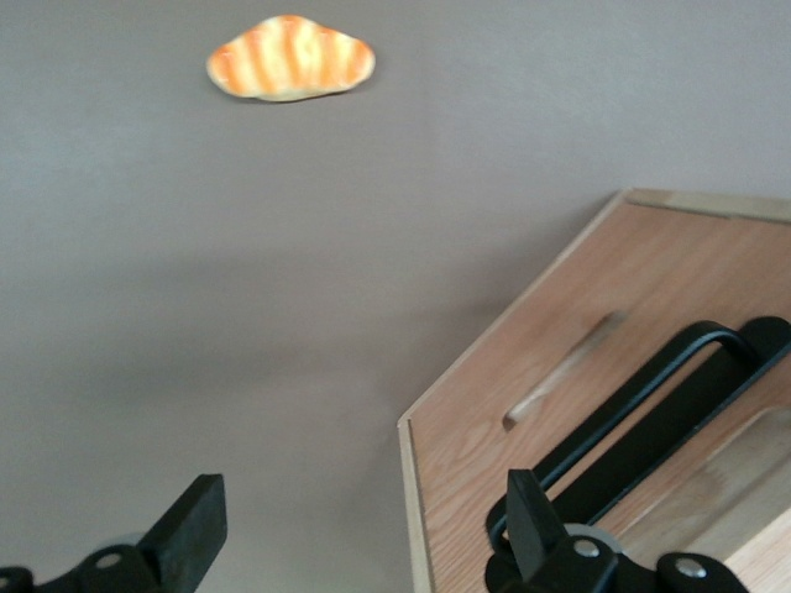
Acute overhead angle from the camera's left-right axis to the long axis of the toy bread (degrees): 1
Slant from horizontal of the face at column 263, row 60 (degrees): 7
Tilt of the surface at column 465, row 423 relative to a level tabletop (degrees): 90
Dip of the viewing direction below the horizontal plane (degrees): 74
